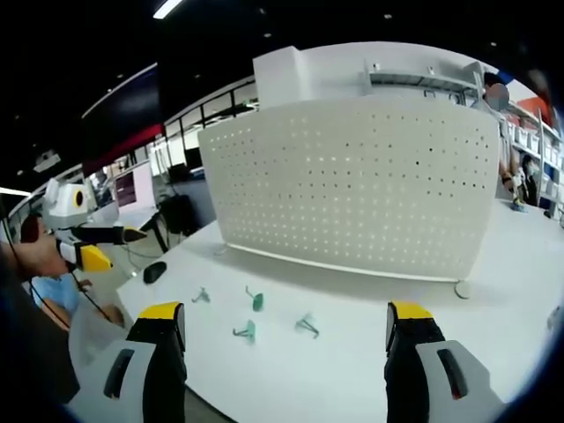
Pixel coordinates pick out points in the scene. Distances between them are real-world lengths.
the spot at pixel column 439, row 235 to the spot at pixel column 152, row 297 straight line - 70.2 centimeters
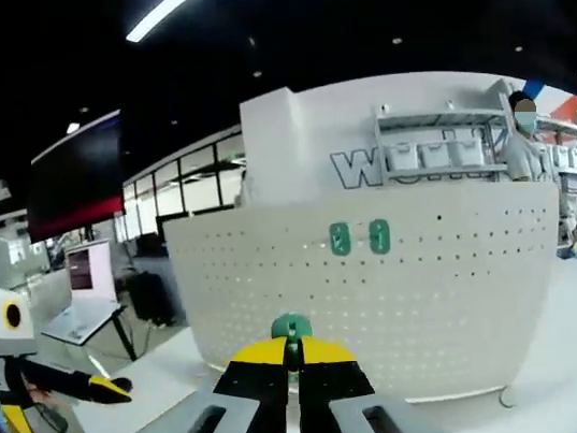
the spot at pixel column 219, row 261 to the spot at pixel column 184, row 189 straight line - 459.2 centimeters
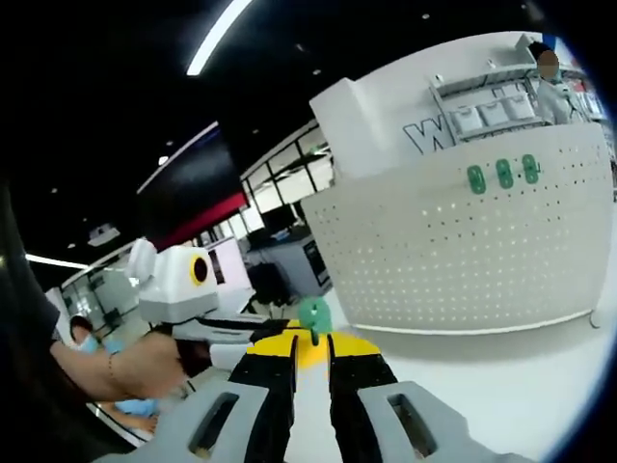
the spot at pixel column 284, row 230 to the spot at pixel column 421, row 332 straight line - 281.4 centimeters
